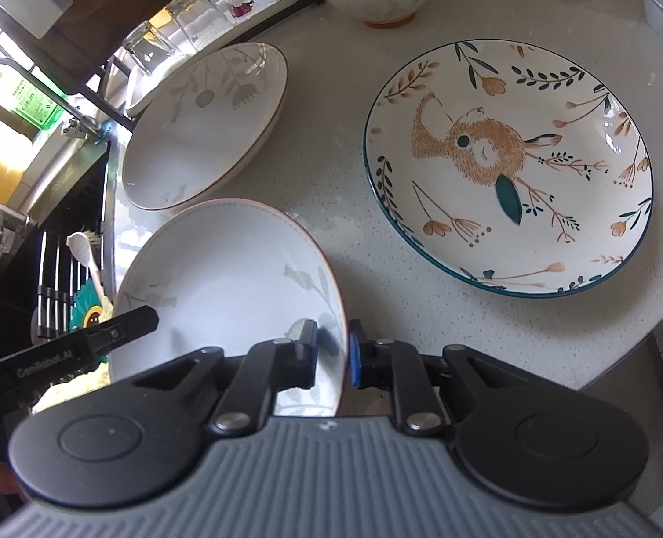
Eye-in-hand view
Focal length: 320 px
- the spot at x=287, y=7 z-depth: 28.3 cm.
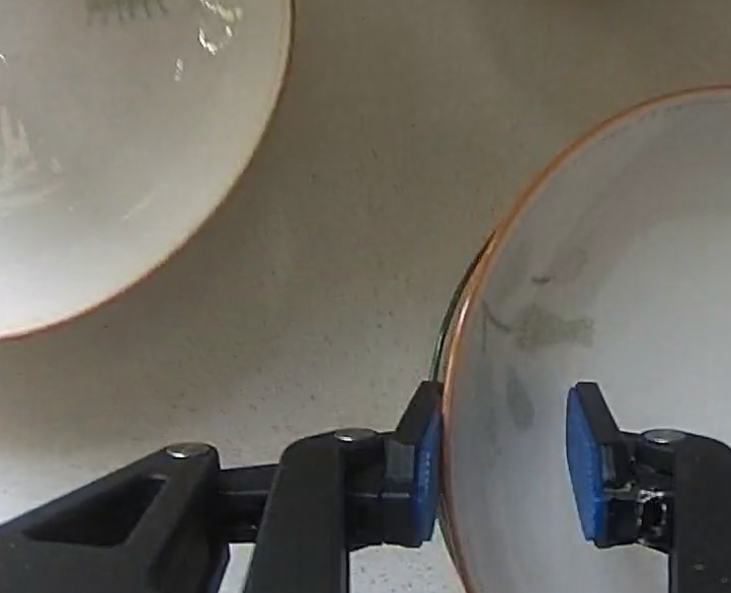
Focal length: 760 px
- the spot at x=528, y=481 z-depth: 16.1 cm.
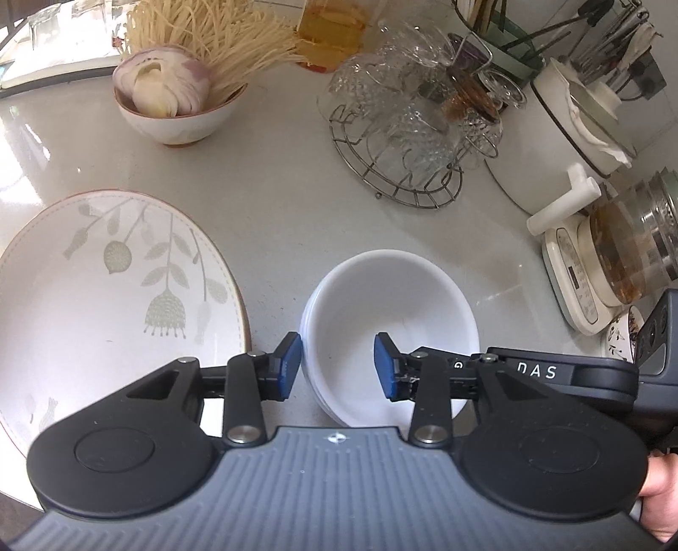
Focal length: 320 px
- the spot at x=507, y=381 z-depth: 8.3 cm.
